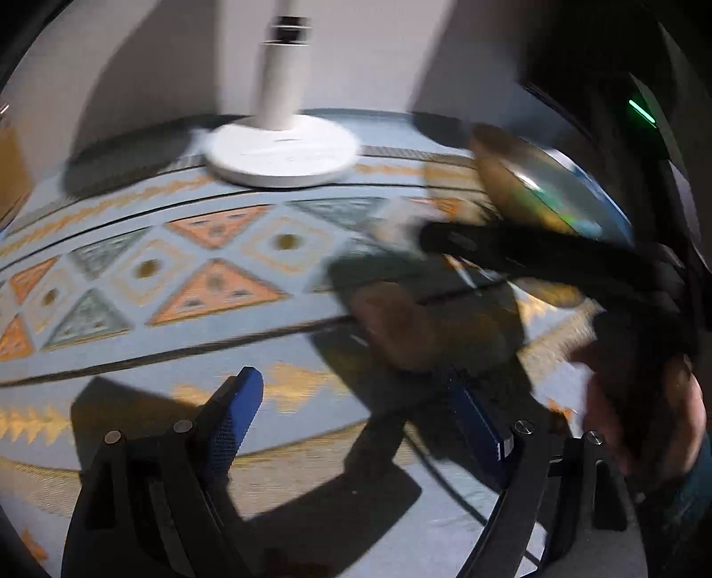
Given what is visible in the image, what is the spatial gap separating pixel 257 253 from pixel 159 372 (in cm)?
9.6

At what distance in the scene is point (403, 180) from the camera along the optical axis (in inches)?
10.33

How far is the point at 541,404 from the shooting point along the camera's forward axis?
0.486 feet

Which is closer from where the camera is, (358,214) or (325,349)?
(325,349)

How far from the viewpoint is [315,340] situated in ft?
0.473

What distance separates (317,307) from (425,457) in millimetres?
102

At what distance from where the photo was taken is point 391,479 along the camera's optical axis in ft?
0.360

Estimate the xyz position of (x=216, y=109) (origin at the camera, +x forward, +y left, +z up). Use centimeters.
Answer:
(25.1, 17.0, 23.5)

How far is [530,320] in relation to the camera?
0.191 m

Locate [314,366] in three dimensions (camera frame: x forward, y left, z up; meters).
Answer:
(0.136, 0.020, -0.035)

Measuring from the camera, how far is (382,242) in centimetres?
19.9

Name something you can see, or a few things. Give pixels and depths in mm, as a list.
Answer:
- gold bowl [529,177]: 340 mm

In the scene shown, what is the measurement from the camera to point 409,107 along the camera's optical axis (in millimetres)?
339

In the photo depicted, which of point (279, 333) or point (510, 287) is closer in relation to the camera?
point (279, 333)

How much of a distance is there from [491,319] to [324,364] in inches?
4.92

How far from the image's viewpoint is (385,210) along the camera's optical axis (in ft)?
0.732

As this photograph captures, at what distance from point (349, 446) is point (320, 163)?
0.702 feet

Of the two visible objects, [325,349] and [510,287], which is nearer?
[325,349]
